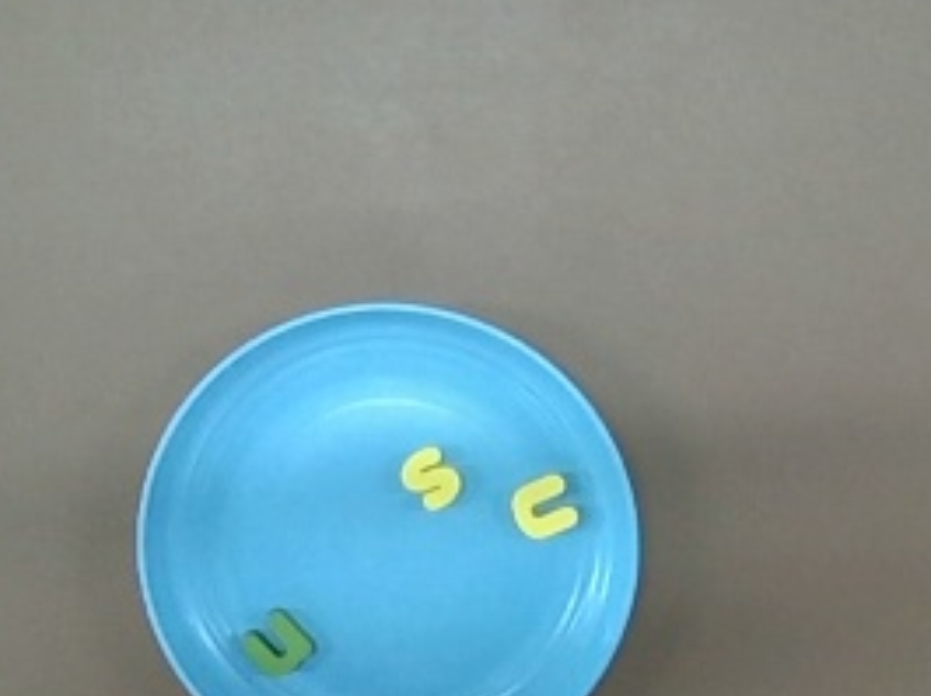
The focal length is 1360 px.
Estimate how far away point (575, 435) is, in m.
0.543
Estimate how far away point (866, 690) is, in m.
0.585
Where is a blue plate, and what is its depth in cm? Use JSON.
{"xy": [390, 403], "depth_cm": 54.7}
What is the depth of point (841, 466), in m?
0.565
